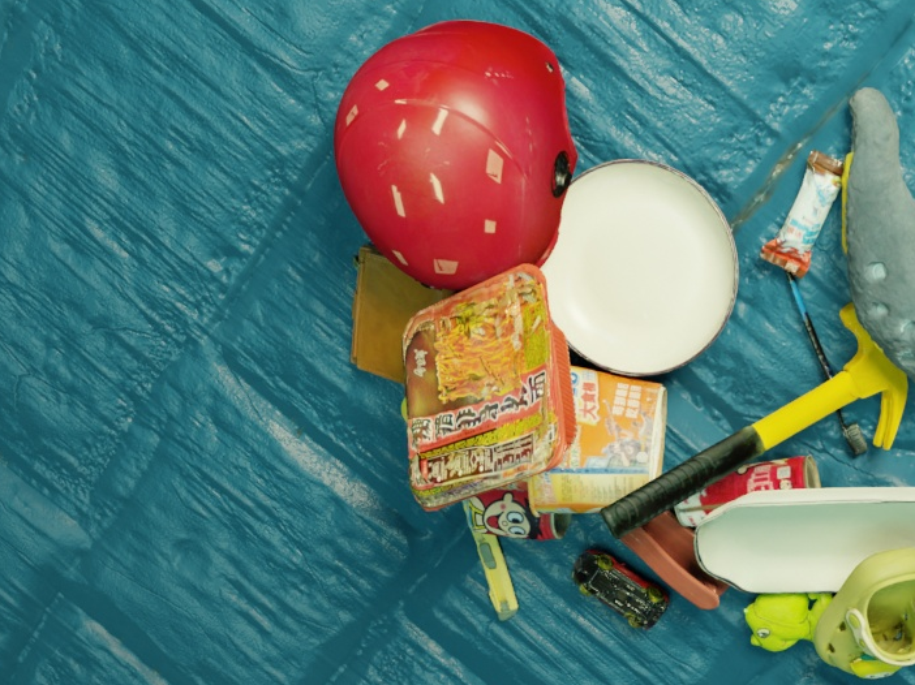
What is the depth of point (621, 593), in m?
1.23
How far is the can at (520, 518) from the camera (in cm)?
121.3
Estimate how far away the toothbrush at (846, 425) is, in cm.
108.3
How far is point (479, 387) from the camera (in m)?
0.99
